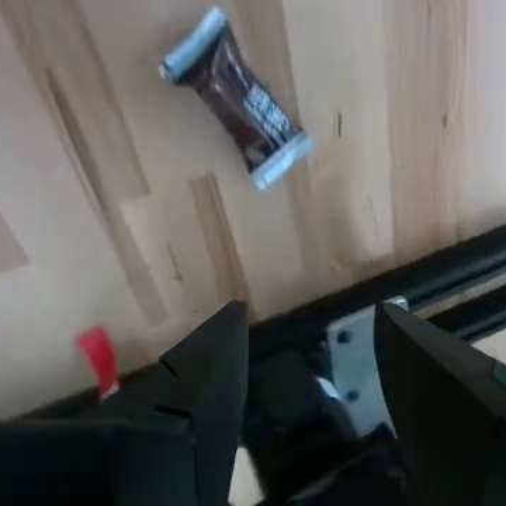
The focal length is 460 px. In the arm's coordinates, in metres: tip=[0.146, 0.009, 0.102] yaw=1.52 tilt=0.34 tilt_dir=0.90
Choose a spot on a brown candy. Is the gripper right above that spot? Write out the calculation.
Brown candy: pixel (236, 101)
Going straight down, the gripper lands at: (231, 159)
Gap right in the image ≈ 0.002 m
Gap up in the image ≈ 0.029 m
Image right, in the arm's axes = (cos(yaw), sin(yaw)) = (cos(1.52), sin(1.52)) = (0.051, 0.999)
Image up, in the arm's axes = (-sin(yaw), cos(yaw)) = (-0.999, 0.051)
Move = gap right · image right + gap up · image up = 0.002 · (0.051, 0.999) + 0.029 · (-0.999, 0.051) = (-0.029, 0.003) m
Target = tip + move = (0.146, 0.009) + (-0.029, 0.003) = (0.117, 0.012) m
Length of the move = √((-0.029)² + 0.003²) = 0.029 m
Lined up (within 0.02 m)? 0.029 ≥ 0.02, so no
